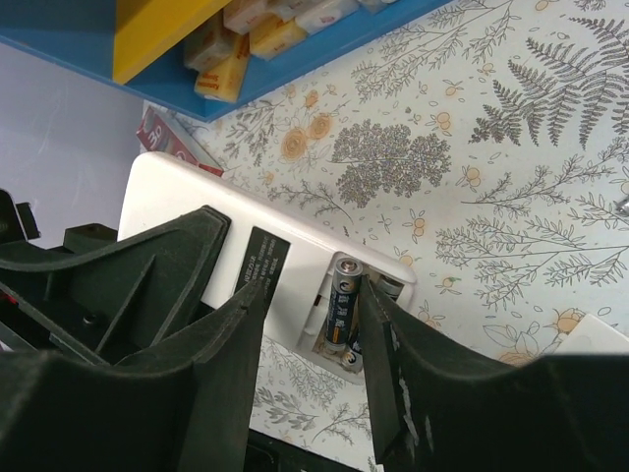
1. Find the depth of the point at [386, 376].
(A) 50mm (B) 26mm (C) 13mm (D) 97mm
D
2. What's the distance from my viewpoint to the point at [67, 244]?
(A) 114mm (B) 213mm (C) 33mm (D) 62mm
B
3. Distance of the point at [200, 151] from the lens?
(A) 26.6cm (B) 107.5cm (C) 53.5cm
C
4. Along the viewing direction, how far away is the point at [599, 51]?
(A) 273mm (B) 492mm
A
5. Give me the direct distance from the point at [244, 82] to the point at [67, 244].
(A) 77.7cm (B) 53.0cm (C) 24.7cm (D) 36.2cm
D
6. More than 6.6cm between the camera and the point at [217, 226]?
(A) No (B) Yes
B
